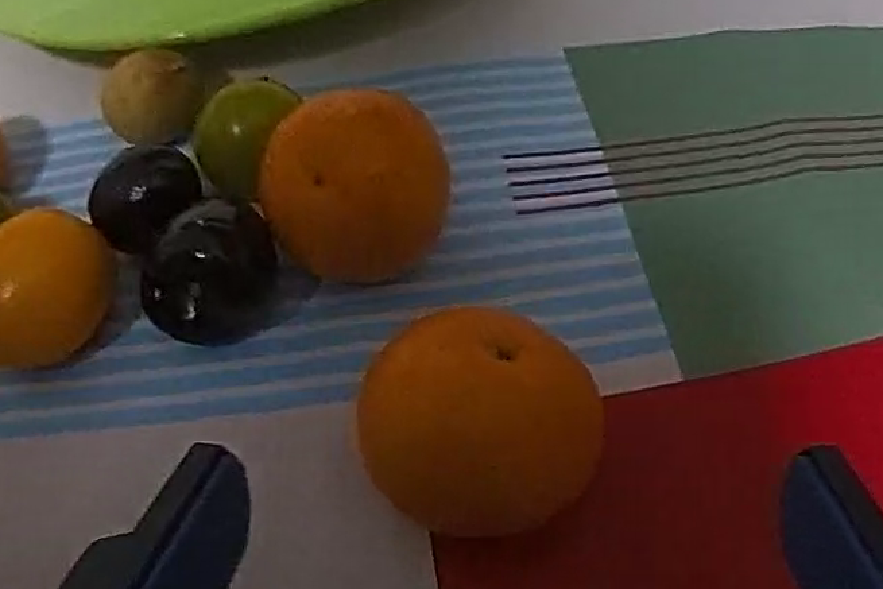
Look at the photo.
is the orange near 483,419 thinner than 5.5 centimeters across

Yes.

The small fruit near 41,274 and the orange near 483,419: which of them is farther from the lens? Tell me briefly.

Probably the small fruit.

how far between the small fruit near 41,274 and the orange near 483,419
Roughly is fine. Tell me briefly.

I'd say 10 centimeters.

